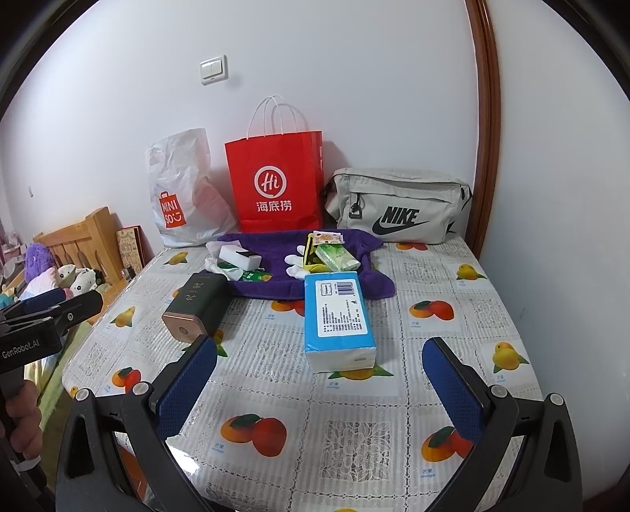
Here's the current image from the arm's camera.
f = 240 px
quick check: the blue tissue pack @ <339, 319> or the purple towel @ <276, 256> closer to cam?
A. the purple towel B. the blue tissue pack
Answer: B
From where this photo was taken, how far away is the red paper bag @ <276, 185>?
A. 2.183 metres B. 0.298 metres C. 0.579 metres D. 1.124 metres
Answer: C
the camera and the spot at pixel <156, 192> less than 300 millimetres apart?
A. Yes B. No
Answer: B
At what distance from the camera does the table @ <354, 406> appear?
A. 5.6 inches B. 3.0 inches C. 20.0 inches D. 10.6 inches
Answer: D
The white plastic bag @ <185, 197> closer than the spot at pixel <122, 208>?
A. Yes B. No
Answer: A
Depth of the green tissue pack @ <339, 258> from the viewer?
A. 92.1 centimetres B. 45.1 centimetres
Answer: B
